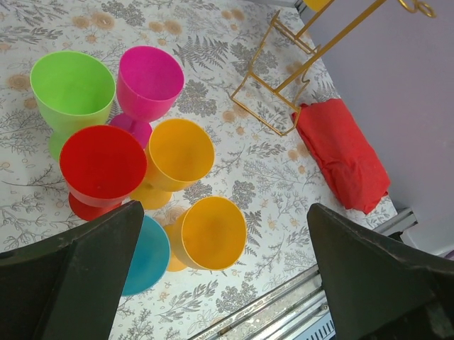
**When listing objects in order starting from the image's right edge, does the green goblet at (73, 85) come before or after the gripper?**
after

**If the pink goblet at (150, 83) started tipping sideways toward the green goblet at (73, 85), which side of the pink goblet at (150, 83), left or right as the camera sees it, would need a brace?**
left

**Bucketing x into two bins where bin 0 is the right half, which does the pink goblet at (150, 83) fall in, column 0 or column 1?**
column 1

